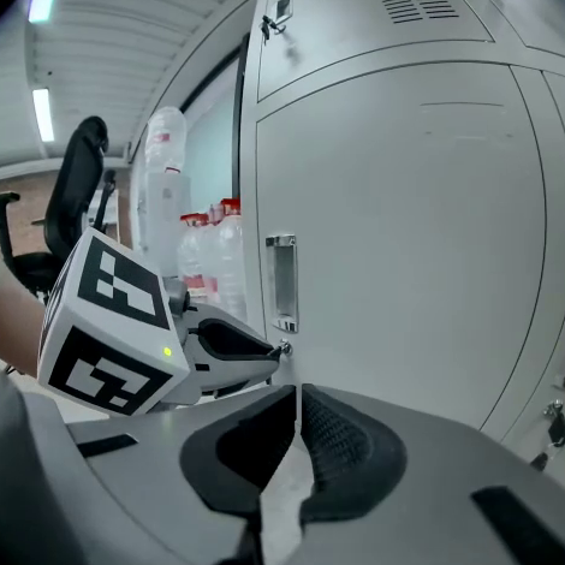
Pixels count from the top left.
Measured along its longest side, the shiny recessed metal handle located at x=279, y=247 is about 12.1 centimeters.
Measured from the camera, the shiny recessed metal handle located at x=279, y=247 is 21.5 centimeters away.
